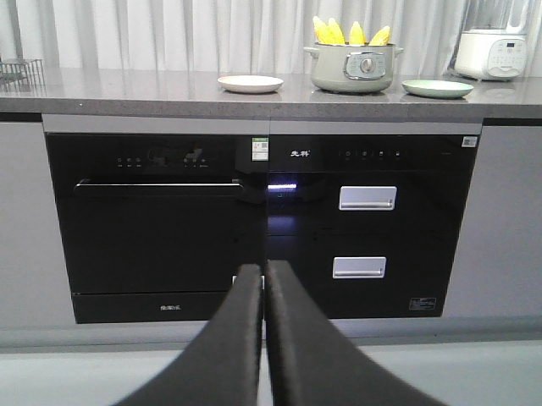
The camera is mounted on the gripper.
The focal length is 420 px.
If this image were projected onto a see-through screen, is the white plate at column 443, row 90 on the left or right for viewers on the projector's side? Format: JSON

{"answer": "right"}

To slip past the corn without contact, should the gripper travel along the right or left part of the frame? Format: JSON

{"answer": "left"}

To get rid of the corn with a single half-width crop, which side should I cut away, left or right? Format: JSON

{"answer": "right"}

